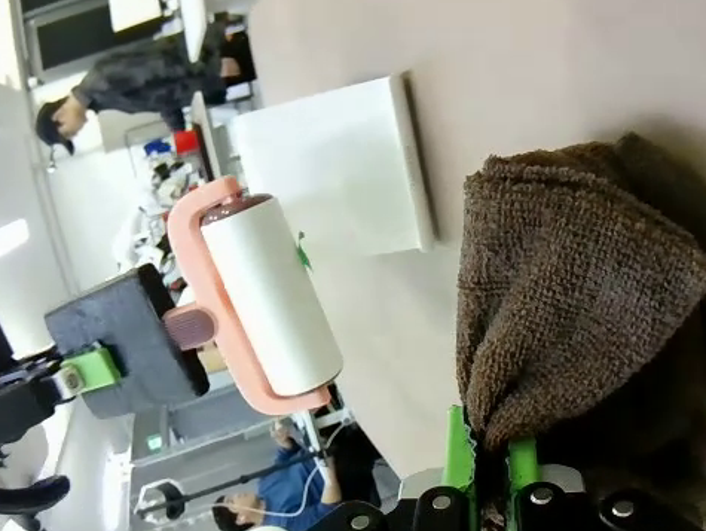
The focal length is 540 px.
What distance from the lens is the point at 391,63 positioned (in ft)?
1.028

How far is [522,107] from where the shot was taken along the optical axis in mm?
209

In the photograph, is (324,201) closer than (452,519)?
No

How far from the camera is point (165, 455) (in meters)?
5.113

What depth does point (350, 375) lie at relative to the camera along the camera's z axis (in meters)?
0.711

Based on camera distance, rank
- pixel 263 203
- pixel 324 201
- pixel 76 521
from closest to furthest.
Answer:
pixel 263 203 → pixel 324 201 → pixel 76 521

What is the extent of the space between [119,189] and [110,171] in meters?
0.220

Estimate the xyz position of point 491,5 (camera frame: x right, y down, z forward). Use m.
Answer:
(0.056, -0.109, 0.205)

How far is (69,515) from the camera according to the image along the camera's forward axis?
3174 mm

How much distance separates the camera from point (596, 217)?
0.384ft

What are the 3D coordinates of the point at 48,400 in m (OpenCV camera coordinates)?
(-0.183, 0.079, 0.283)

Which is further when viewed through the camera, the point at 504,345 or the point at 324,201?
the point at 324,201

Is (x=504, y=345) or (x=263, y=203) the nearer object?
(x=504, y=345)

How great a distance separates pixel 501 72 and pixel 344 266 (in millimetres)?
362

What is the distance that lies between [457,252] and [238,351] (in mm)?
133

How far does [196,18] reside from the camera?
135.2 cm

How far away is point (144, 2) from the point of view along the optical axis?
4.228 m

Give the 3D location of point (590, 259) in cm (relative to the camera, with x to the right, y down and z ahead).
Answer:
(5.6, -0.2, 11.9)

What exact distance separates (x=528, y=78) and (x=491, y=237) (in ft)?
0.334

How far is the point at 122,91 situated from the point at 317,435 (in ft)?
5.379

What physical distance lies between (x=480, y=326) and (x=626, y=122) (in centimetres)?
8.7

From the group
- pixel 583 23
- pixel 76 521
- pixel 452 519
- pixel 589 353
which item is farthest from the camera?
pixel 76 521

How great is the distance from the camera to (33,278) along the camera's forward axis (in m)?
4.175
